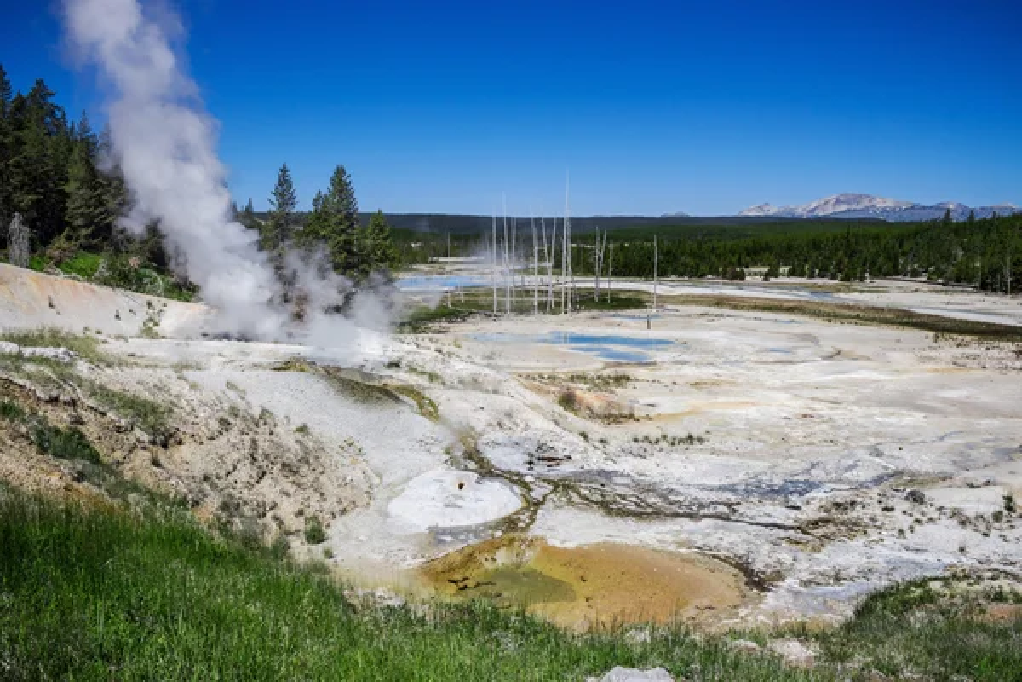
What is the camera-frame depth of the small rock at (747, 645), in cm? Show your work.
Opposite edges: (729, 643), (761, 648)
Actual size across the line of sight ≈ 34.2 cm
Size in pixels = √((761 - 729)² + (648 - 643)²) = 32 px
Focal length ≈ 750 px
Depth = focal length · actual size / size in pixels = 750 · 34.2 / 32 = 801.6 cm
